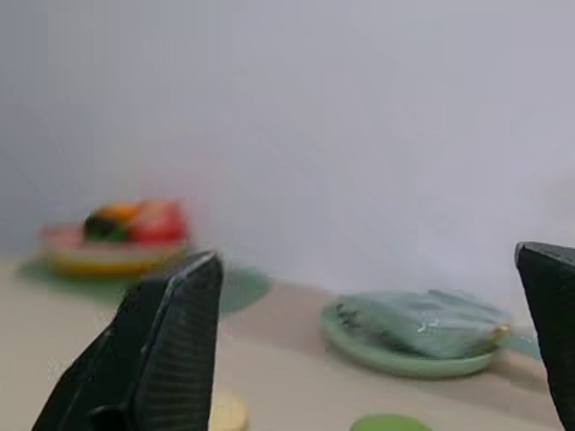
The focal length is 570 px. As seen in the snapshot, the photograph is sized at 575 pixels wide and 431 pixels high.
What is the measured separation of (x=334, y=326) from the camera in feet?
1.88

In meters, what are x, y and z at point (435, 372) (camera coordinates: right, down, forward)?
(0.132, 0.139, 0.492)

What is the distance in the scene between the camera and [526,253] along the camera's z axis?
3.79 inches

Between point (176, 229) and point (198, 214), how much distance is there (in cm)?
4.4

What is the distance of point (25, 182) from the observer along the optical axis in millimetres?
1005

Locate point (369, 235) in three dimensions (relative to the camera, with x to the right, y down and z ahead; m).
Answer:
(0.102, 0.024, 0.701)

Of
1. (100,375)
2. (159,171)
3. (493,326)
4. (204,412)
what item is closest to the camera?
(100,375)

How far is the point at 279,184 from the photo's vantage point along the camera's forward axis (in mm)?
761

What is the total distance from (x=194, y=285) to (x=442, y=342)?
0.44m

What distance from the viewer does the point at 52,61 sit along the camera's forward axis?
935 millimetres

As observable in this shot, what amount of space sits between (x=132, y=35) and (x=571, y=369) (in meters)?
0.87

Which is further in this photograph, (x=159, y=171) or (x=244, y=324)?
(x=159, y=171)

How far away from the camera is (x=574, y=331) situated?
0.255 ft

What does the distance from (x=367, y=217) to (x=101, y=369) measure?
646 mm

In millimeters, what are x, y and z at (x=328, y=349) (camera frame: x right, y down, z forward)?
(42, 134, 562)

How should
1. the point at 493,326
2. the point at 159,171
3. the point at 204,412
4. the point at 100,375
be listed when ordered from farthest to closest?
the point at 159,171 > the point at 493,326 > the point at 204,412 > the point at 100,375

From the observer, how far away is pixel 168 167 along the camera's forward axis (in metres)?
0.85

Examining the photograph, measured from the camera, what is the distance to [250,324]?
0.61 m

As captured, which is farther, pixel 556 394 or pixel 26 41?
pixel 26 41

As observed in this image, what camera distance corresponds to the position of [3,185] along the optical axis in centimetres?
103.5

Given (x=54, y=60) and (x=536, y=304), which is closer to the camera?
(x=536, y=304)

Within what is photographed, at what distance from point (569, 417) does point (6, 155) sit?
1.08m

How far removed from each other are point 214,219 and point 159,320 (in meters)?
0.75
